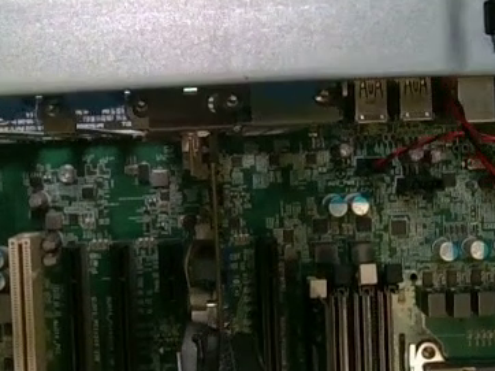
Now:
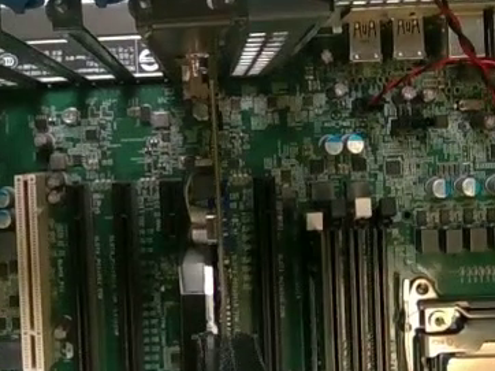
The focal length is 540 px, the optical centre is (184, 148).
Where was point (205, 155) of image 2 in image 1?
[205, 216]
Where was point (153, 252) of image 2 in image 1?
[152, 314]
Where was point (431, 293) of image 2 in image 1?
[437, 357]
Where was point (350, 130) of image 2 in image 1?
[355, 189]
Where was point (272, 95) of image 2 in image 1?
[275, 153]
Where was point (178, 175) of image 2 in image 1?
[177, 235]
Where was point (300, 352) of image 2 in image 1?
out of view
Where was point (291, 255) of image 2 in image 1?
[294, 317]
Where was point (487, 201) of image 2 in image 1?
out of view
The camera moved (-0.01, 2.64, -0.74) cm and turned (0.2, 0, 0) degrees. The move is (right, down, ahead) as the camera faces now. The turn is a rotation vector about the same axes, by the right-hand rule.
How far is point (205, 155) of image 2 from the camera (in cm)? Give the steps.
In image 1: (205, 216)
Lens distortion: small
Without the rotation = (205, 216) rotated by (-0.2, 0, 0) degrees = (205, 218)
Disparity in y = 218 − 155 = 63 px
Pixels from centre = 218 − 148 = 70 px
Depth = (focal length × move down − pixels from centre × move ahead) / disparity = (540 × 2.64 − 70 × (-0.74)) / 63 = (1425.6 − (-51.8)) / 63 = 1477.4 / 63 = 23.5 cm
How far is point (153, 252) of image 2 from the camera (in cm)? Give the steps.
In image 1: (152, 314)
Lens distortion: small
Without the rotation = (152, 314) rotated by (-0.2, 0, 0) degrees = (152, 316)
Disparity in y = 316 − 252 = 64 px
Pixels from centre = 316 − 148 = 168 px
Depth = (focal length × move down − pixels from centre × move ahead) / disparity = (540 × 2.64 − 168 × (-0.74)) / 64 = (1425.6 − (-124.32)) / 64 = 1549.92 / 64 = 24.2 cm
